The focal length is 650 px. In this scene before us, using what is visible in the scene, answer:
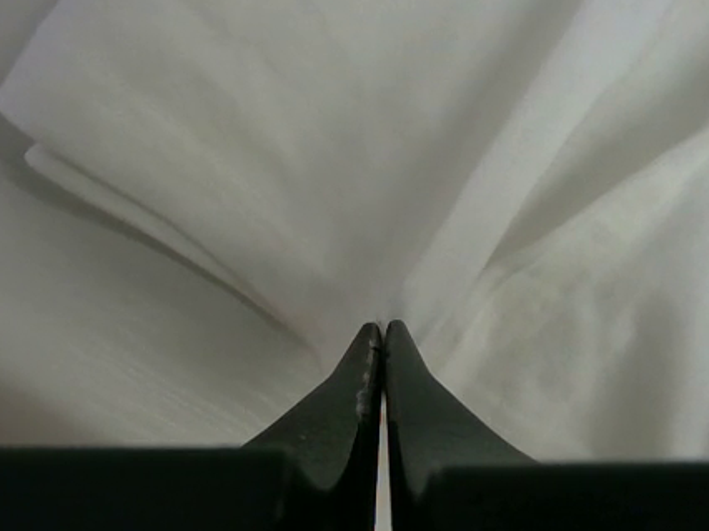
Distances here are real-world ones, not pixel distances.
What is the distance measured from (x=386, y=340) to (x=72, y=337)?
0.317 ft

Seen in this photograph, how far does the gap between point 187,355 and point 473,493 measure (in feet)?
0.532

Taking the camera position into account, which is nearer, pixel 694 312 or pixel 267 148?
pixel 267 148

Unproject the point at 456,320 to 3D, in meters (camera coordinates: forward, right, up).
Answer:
(0.184, 0.029, -0.015)

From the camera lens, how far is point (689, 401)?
0.199m

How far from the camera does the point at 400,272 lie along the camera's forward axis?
173 mm

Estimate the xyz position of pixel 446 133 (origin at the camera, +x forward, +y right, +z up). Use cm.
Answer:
(16.3, 2.3, 3.3)

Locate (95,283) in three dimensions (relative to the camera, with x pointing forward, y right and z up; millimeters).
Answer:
(177, -69, -5)

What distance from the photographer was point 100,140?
0.157m

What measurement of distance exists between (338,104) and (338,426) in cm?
9.3

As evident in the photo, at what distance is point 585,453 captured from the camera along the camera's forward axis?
20.3 cm

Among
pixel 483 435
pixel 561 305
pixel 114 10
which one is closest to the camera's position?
pixel 483 435

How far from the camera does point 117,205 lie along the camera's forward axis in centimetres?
16.8

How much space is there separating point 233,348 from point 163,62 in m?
0.079

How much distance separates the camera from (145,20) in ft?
0.494

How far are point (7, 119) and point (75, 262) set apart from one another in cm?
3.9

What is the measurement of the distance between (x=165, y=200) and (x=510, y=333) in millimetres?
101

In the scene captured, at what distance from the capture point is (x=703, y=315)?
18.7 centimetres

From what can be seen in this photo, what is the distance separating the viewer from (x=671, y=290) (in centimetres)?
18.4

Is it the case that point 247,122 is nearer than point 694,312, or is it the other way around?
point 247,122

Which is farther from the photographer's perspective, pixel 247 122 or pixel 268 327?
pixel 268 327

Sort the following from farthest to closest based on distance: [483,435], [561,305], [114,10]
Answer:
[561,305] > [114,10] > [483,435]

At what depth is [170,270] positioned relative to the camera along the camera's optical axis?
17.7 centimetres
